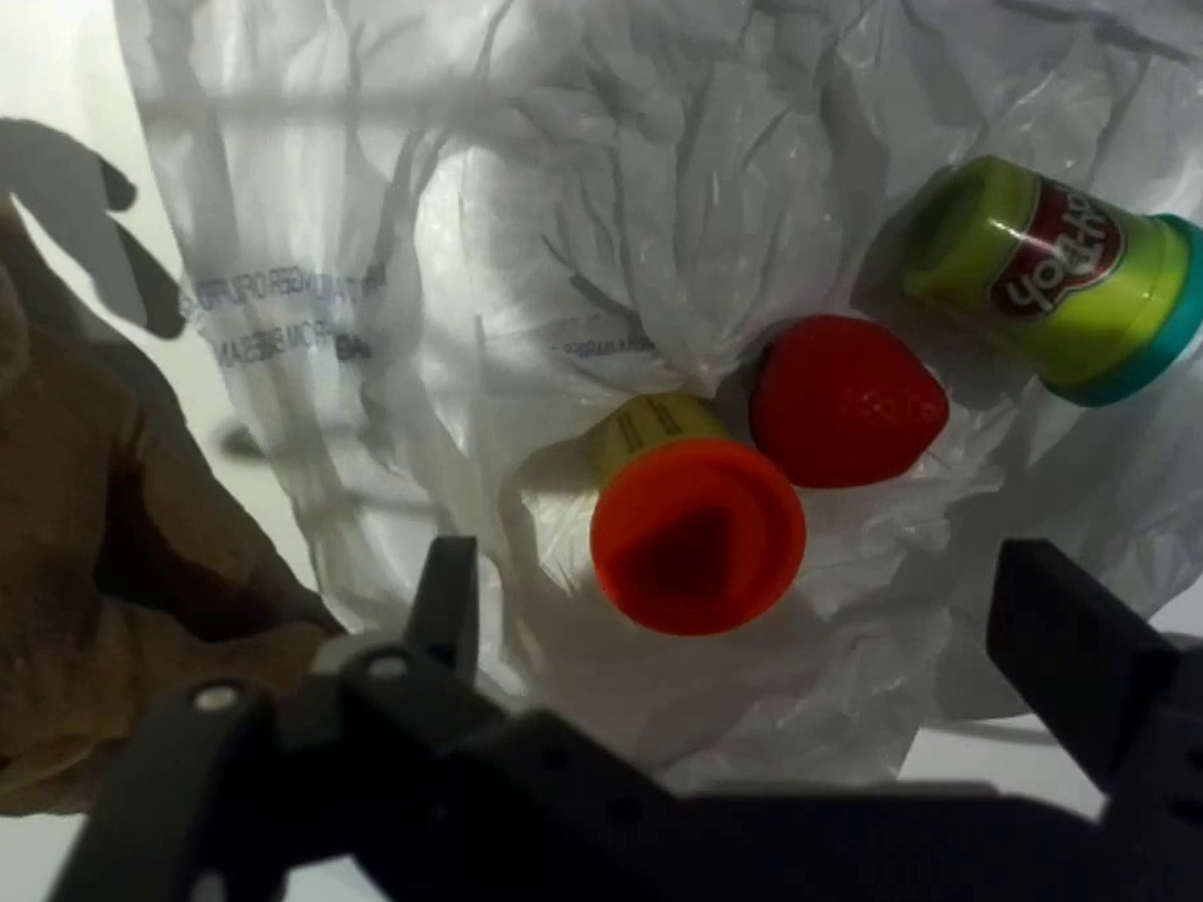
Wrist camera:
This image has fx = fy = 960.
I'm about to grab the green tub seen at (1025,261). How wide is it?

Around 4.0 centimeters across.

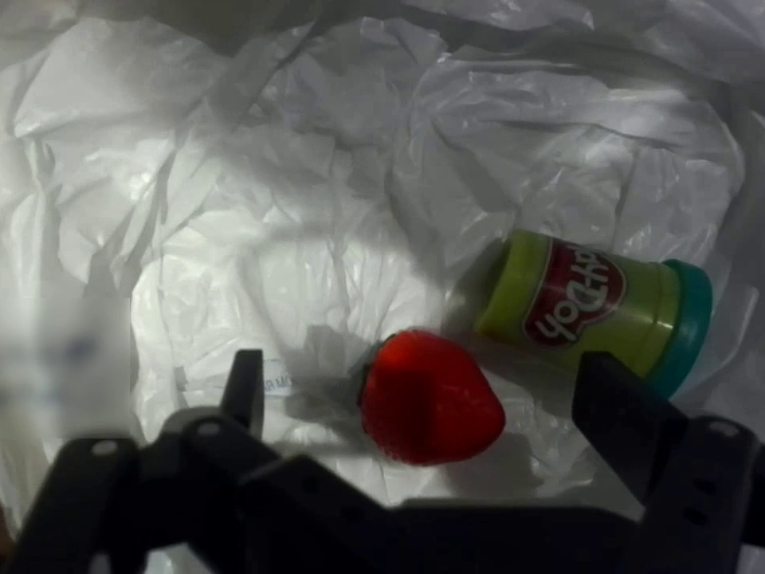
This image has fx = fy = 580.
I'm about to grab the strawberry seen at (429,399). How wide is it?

Around 4.4 centimeters across.

